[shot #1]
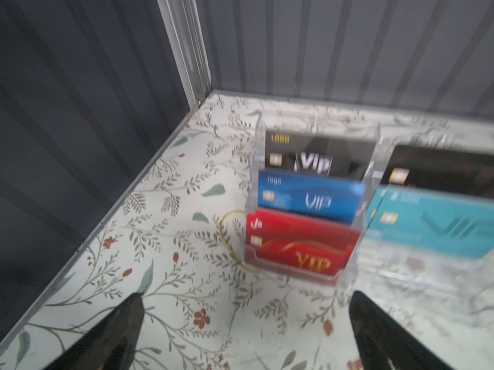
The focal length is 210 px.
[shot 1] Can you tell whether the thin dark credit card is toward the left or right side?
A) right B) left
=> A) right
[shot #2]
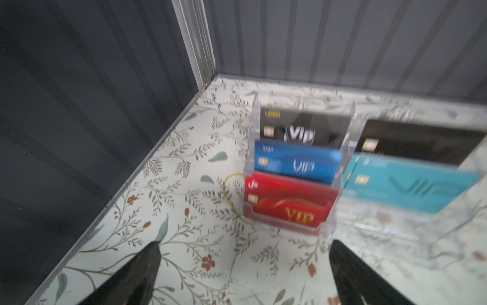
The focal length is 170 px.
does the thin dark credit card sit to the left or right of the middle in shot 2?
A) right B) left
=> A) right
